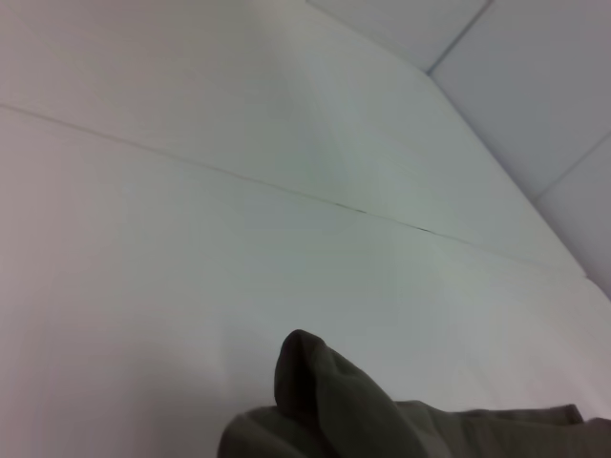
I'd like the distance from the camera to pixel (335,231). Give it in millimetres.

~540 millimetres

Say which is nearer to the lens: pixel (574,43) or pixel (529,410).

Pixel (529,410)

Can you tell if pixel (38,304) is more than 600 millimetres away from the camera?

No

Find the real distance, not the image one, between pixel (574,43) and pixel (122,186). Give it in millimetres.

~1017 millimetres

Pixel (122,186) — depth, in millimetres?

~397 millimetres

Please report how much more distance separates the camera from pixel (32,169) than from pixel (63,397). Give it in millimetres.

~88 millimetres

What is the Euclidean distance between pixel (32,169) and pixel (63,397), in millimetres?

~154 millimetres

